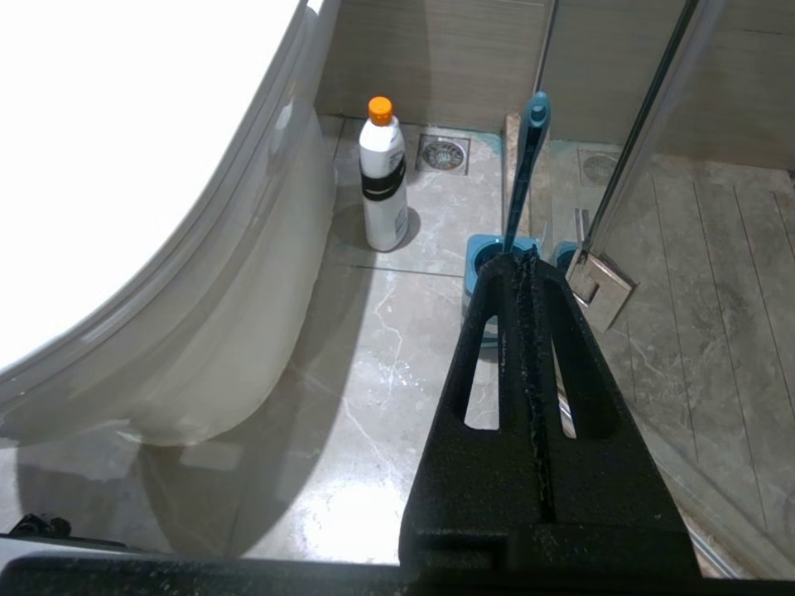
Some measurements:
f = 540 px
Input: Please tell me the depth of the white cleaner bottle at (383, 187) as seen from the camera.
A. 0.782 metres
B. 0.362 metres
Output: A.
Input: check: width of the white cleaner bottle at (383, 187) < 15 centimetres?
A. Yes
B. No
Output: A.
